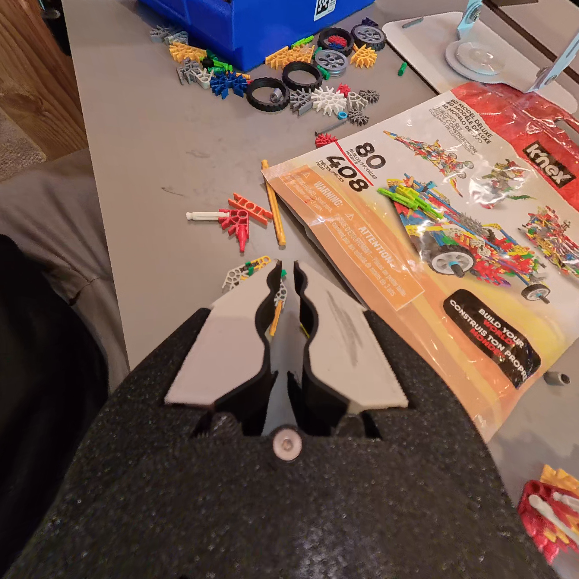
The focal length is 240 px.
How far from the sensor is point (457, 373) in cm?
15.2

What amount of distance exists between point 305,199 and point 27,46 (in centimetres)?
78.5

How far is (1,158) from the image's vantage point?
106.9 centimetres

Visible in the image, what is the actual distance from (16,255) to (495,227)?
0.45 meters

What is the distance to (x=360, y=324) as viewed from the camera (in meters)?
0.09

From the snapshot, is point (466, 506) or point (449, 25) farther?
point (449, 25)

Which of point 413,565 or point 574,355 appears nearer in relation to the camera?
point 413,565

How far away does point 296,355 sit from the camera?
6.46 inches

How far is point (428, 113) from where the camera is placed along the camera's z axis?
0.26 m

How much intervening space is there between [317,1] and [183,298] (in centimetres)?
35.7

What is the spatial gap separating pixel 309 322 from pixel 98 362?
0.814 feet

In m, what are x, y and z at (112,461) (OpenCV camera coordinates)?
(-0.038, 0.037, 0.052)

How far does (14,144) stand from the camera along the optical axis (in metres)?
1.10

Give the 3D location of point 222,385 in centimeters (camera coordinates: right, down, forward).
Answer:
(-1.9, 2.7, 6.8)

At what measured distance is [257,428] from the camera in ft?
0.48

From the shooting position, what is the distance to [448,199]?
0.22 metres

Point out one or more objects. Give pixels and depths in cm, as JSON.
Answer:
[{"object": "yellow rod", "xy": [274, 210], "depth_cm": 19.9}, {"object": "white rod", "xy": [207, 216], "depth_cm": 19.1}, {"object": "red-yellow assembly", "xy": [545, 514], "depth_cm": 12.8}, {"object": "printed plastic bag", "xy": [438, 235], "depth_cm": 20.6}, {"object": "blue bin", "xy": [266, 31], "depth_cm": 24.8}]

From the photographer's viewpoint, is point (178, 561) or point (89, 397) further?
point (89, 397)
